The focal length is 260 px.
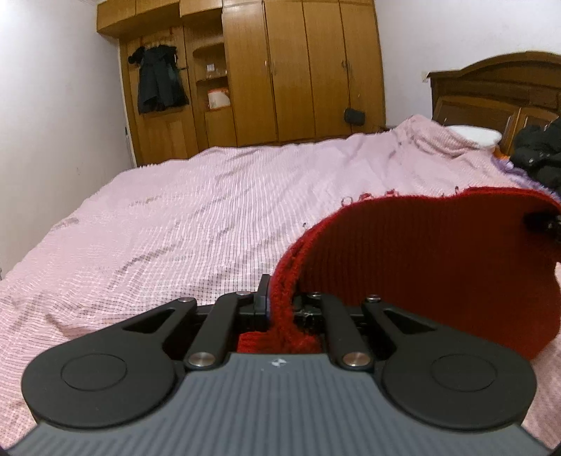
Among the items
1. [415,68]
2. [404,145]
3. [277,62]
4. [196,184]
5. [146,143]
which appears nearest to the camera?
[196,184]

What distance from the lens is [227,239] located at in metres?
0.545

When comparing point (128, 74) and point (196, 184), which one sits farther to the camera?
point (128, 74)

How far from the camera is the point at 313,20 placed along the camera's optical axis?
2.048 metres

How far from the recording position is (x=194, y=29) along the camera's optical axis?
243.4 cm

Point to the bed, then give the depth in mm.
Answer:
(210, 218), 649 mm

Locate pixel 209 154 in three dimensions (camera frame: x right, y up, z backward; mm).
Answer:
(-360, 342, -1293)

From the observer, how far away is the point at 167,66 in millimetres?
2565

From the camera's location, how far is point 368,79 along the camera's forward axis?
2341 mm

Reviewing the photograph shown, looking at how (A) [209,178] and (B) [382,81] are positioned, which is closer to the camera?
(A) [209,178]

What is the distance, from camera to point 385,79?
230.3cm

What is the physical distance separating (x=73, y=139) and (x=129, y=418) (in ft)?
9.237

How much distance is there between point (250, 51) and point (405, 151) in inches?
76.99

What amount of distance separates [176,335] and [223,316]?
0.058 feet

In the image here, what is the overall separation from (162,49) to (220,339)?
3.530 meters

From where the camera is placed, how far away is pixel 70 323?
11.80 inches

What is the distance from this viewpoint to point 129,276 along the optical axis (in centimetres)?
43.2

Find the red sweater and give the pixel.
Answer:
(421, 274)

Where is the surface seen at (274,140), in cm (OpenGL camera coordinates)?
(-5.5, 81.7, -259.4)
